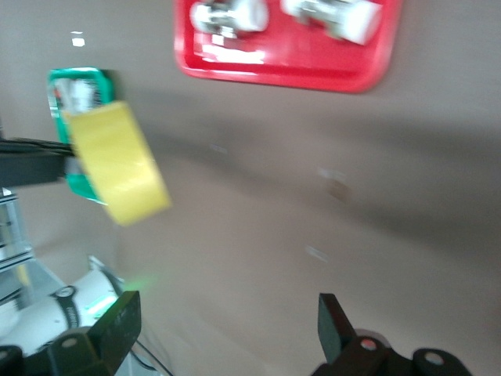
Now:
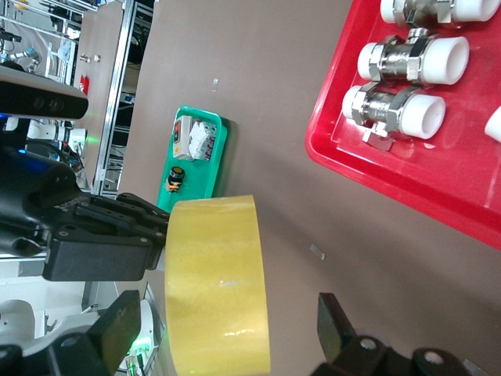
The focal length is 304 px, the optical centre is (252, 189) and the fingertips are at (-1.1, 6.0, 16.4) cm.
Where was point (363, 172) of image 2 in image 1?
[229, 71]
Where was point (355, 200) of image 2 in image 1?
[231, 96]
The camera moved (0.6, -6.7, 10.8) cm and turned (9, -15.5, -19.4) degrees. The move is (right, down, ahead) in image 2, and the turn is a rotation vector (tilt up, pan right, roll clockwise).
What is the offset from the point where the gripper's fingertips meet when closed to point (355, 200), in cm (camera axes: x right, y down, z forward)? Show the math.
Same point in image 1: (231, 96)
Lens distortion: small
With the camera's turn undone = (231, 96) rotated by (-9, 15.5, 19.4) degrees = (336, 156)
Shift in y = 156 − 200 = -44 px
Pixels from centre = 156 − 189 = -33 px
Depth = (focal length × move down − pixels from centre × move ahead) ÷ shift = (304 × (-6.7) − (-33) × 10.8) ÷ (-44) = (-2036.8 − (-356.4)) ÷ (-44) = -1680.4 ÷ (-44) = 38.2 cm
Right of the camera = (x − centre x) × depth ÷ focal length = (355 − 252) × 38.2 ÷ 304 = 12.9 cm
Down from the camera = (y − centre y) × depth ÷ focal length = (200 − 189) × 38.2 ÷ 304 = 1.4 cm
From the fingertips = (right, down, depth) − fingertips = (12.9, 1.4, 38.2) − (-1.1, 6.0, 16.4) = (14.0, -4.6, 21.8) cm
Between the fingers? no
